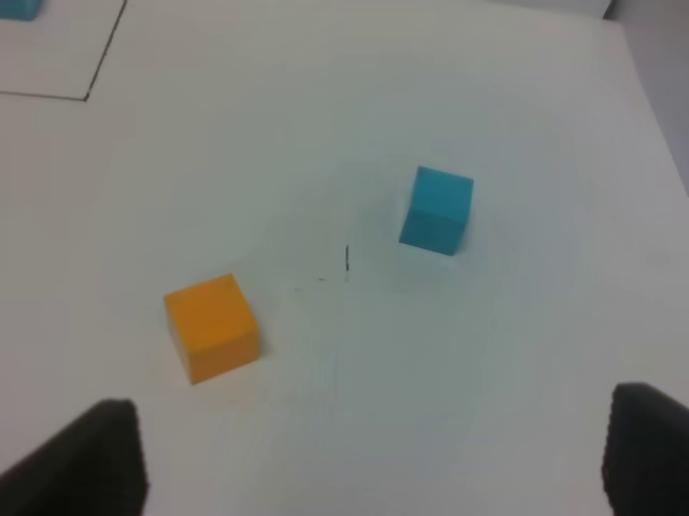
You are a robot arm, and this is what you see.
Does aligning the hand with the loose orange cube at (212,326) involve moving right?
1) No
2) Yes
1
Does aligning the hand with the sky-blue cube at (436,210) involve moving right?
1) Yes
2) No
1
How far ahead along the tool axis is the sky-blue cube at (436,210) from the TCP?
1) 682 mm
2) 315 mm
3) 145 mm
2
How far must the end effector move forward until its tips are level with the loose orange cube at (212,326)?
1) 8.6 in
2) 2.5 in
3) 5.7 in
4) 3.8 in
1
